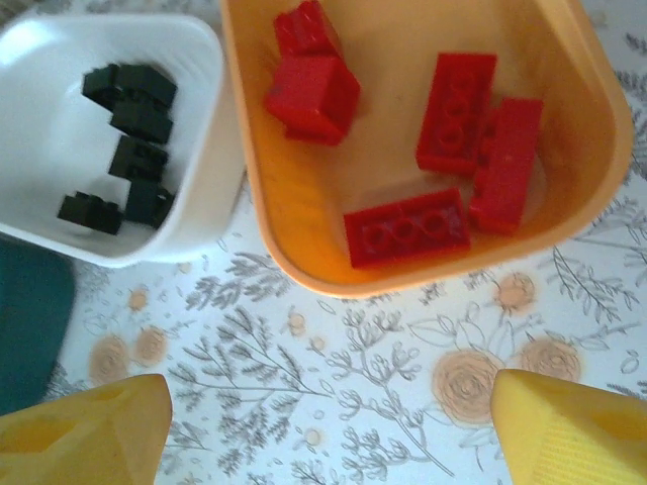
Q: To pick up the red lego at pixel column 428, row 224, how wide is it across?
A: 3.1 cm.
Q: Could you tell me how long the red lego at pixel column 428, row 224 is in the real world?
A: 6.4 cm.
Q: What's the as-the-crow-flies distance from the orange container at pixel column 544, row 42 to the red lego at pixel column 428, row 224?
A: 10.5 cm.
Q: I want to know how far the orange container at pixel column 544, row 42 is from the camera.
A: 19.1 cm.
